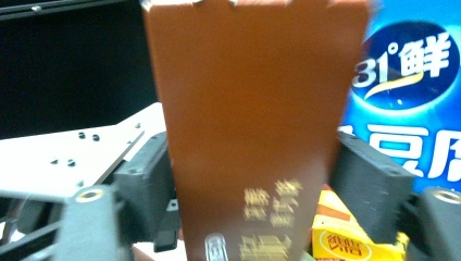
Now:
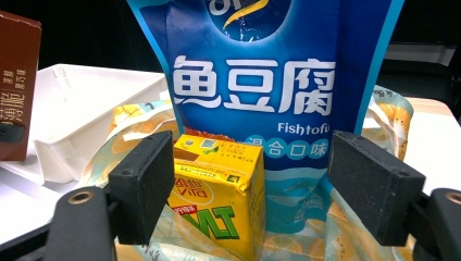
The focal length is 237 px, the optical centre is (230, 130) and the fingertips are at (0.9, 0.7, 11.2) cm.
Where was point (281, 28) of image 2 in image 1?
[435, 102]
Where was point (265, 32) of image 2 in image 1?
[414, 102]
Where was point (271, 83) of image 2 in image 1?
[419, 149]
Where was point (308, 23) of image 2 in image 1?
out of view
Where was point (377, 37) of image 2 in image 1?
out of view
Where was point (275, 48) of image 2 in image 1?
[426, 118]
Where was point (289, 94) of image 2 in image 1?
[442, 160]
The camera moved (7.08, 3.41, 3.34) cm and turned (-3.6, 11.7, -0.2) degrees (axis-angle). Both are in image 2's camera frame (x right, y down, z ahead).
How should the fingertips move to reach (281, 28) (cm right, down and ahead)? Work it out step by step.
In image 1: (435, 102)
Lens distortion: small
Without the rotation = (435, 102) rotated by (3.6, -11.7, 0.2) degrees = (364, 92)
Parallax in x = 364 - 281 = 83 px
Pixels from centre = 364 - 230 = 134 px
Depth = (focal length × move right - pixels from centre × move ahead) / parallax = (237 × 7.08 - 134 × 3.34) / 83 = (1677.96 - 447.56) / 83 = 1230.4 / 83 = 14.8 cm
Right of the camera = (x - centre x) × depth / focal length = (281 - 230) × 14.8 / 237 = 3.2 cm
Down from the camera = (y - centre y) × depth / focal length = (28 - 130) × 14.8 / 237 = -6.4 cm
Offset = (right, down, depth) - fingertips = (3.2, -6.4, 14.8) - (0.9, 0.7, 11.2) = (2.3, -7.1, 3.6) cm
Would the fingertips close on that exact spot? no
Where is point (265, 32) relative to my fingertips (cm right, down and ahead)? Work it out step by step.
In image 1: (414, 102)
Lens distortion: small
Without the rotation = (414, 102) rotated by (3.6, -11.7, 0.2) degrees = (347, 92)
Parallax in x = 347 - 265 = 82 px
Pixels from centre = 347 - 230 = 117 px
Depth = (focal length × move right - pixels from centre × move ahead) / parallax = (237 × 7.08 - 117 × 3.34) / 82 = (1677.96 - 390.78) / 82 = 1287.18 / 82 = 15.7 cm
Right of the camera = (x - centre x) × depth / focal length = (265 - 230) × 15.7 / 237 = 2.3 cm
Down from the camera = (y - centre y) × depth / focal length = (32 - 130) × 15.7 / 237 = -6.5 cm
Offset = (right, down, depth) - fingertips = (2.3, -6.5, 15.7) - (0.9, 0.7, 11.2) = (1.4, -7.2, 4.5) cm
Would the fingertips close on that exact spot? no
